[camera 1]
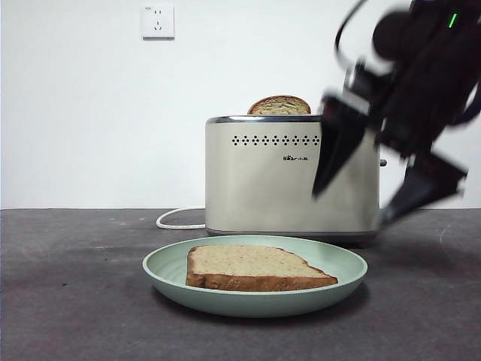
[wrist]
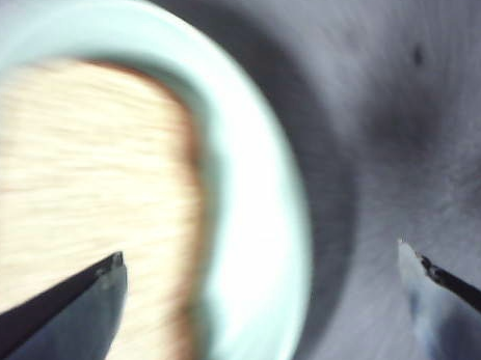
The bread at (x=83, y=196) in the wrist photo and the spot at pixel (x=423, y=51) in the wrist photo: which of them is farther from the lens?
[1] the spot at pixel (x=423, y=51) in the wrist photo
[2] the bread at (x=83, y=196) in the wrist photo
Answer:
2
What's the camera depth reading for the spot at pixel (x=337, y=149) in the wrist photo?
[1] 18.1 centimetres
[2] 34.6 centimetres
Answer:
1
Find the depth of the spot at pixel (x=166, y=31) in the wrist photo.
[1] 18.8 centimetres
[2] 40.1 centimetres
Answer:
1
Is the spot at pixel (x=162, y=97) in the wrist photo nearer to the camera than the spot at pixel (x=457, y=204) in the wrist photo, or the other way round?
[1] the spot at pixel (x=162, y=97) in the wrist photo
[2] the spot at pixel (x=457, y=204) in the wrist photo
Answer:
2
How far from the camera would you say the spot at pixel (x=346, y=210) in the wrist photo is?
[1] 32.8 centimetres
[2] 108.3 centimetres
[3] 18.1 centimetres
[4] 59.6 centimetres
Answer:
3
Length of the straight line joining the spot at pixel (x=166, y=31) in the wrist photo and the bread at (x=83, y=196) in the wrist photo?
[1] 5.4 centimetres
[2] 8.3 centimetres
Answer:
2
